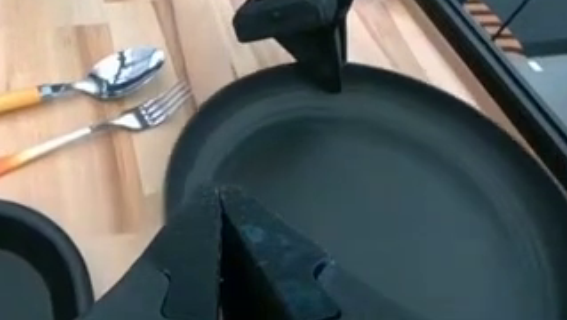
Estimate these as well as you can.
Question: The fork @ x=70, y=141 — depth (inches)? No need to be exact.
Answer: 15 in

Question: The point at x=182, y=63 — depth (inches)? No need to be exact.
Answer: 18 in

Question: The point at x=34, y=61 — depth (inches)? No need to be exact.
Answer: 16 in

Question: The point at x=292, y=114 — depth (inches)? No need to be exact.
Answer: 17 in

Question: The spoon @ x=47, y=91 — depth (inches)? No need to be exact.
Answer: 15 in

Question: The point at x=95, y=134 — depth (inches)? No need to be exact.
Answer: 15 in

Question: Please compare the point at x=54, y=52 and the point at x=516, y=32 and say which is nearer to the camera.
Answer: the point at x=54, y=52

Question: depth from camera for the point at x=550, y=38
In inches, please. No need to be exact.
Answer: 82 in

